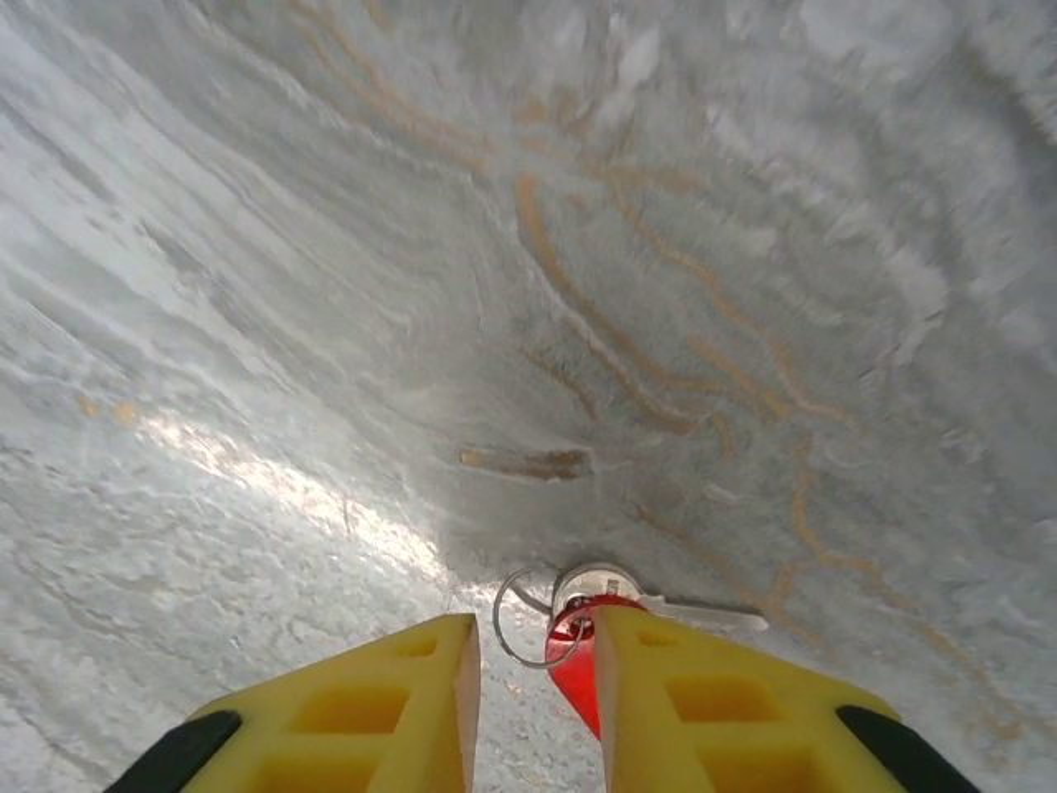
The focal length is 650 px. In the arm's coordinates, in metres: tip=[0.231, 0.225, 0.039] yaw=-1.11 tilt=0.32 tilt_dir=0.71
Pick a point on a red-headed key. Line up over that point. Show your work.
Red-headed key: at (575, 664)
Where the gripper would land: (548, 566)
Offset right in the picture ≈ 0.005 m
Offset up in the picture ≈ -0.018 m
Picture right, in the arm's axes = (cos(yaw), sin(yaw)) = (cos(-1.11), sin(-1.11)) = (0.445, -0.896)
Picture up, in the arm's axes = (-sin(yaw), cos(yaw)) = (0.896, 0.445)
Move = offset right * picture right + offset up * picture up = 0.005 * (0.445, -0.896) + (-0.018) * (0.896, 0.445) = (-0.014, -0.012) m
Target = tip + move = (0.231, 0.225) + (-0.014, -0.012) = (0.217, 0.213) m
Length of the move = sqrt((-0.014)^2 + (-0.012)^2) = 0.018 m
Lined up to begin with (within 0.02 m)? 0.018 < 0.02, so yes
